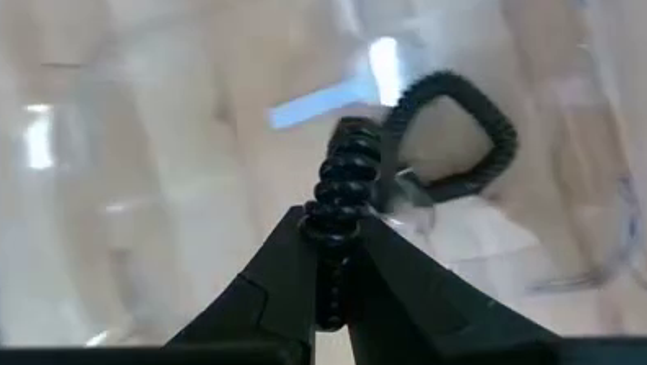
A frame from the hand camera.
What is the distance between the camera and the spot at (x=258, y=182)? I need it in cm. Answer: Looks like 23.8 centimeters.
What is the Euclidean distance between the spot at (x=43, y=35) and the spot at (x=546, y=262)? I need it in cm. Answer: roughly 25.4 centimeters
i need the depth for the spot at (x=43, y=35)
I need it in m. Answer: That's 0.255 meters.
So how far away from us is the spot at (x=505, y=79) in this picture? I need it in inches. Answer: Approximately 8.0 inches.
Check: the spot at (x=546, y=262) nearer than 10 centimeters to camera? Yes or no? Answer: No.
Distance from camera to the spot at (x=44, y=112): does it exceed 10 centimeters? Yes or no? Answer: Yes.
